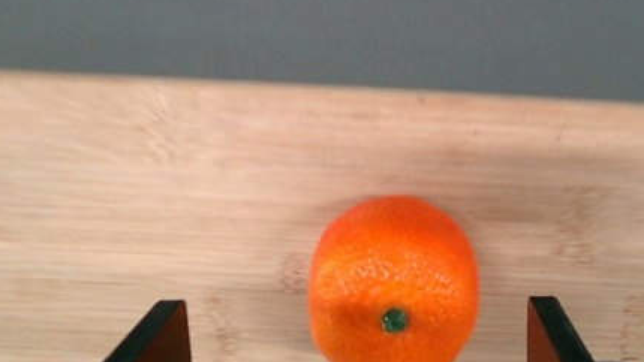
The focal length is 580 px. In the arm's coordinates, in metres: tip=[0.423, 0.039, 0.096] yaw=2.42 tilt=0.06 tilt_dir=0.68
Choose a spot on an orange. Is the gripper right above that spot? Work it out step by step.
Orange: pixel (394, 274)
Where the gripper would land: (368, 277)
Offset right in the image ≈ 0.009 m
Offset up in the image ≈ 0.001 m
Image right, in the arm's axes = (cos(yaw), sin(yaw)) = (cos(2.42), sin(2.42)) = (-0.751, 0.661)
Image up, in the arm's axes = (-sin(yaw), cos(yaw)) = (-0.661, -0.751)
Move = offset right × image right + offset up × image up = 0.009 × (-0.751, 0.661) + 0.001 × (-0.661, -0.751) = (-0.007, 0.005) m
New position = tip + move = (0.423, 0.039) + (-0.007, 0.005) = (0.416, 0.044) m
Distance to move = √((-0.007)² + 0.005²) = 0.009 m
Lined up (within 0.02 m)? 0.009 < 0.02, so yes
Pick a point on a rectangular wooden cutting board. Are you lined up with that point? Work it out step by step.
Rectangular wooden cutting board: pixel (111, 193)
Where the gripper would land: (368, 277)
Offset right in the image ≈ -0.116 m
Offset up in the image ≈ 0.017 m
Image right, in the arm's axes = (cos(yaw), sin(yaw)) = (cos(2.42), sin(2.42)) = (-0.751, 0.661)
Image up, in the arm's axes = (-sin(yaw), cos(yaw)) = (-0.661, -0.751)
Move = offset right × image right + offset up × image up = -0.116 × (-0.751, 0.661) + 0.017 × (-0.661, -0.751) = (0.076, -0.089) m
New position = tip + move = (0.423, 0.039) + (0.076, -0.089) = (0.499, -0.050) m
Distance to move = √(0.076² + (-0.089)²) = 0.117 m
Lined up (within 0.02 m)? 0.117 ≥ 0.02, so no
